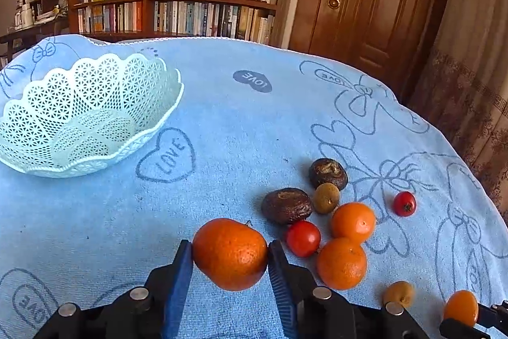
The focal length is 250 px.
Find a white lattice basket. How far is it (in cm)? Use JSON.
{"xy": [74, 123], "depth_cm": 25.7}
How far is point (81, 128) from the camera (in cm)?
24.9
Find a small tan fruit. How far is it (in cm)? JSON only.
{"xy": [325, 199], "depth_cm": 20.7}
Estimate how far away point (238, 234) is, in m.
0.11
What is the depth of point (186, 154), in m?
0.25
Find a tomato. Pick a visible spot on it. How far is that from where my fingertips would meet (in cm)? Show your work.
Where the fingertips would meet: pixel (228, 250), depth ≈ 13.1 cm
Tomato: pixel (303, 235), depth ≈ 17.5 cm
Forward = object depth − fingertip depth = 17.5 − 13.1 = 4.4 cm
Right of the fingertips ≈ 5.6 cm
Down from the fingertips ≈ 0.1 cm
Straight-line distance = √(forward² + right² + down²) = √(4.4² + 5.6² + 0.1²) = 7.1 cm
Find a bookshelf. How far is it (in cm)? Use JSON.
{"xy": [150, 2], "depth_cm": 115.5}
